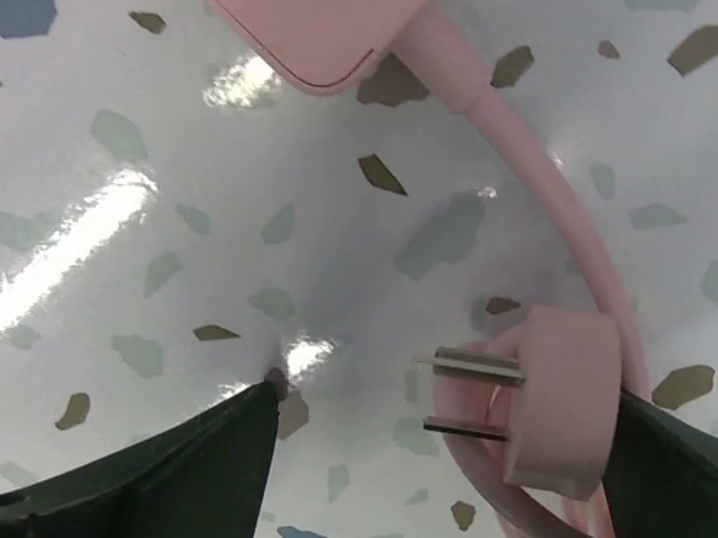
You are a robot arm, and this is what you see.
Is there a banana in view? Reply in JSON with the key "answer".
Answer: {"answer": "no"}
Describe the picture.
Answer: A pink two-pronged plug and its pink cord lie on a shiny speckled surface, with part of a pink object at the top and dark gripper fingers at the lower edges.
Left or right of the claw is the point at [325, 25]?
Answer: left
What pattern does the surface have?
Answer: It has a terrazzo-like pattern of irregular green, brown and bluish flecks on a pale background.
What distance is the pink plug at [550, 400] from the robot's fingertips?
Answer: approximately 4.5 centimetres
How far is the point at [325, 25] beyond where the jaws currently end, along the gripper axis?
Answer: approximately 1.3 centimetres
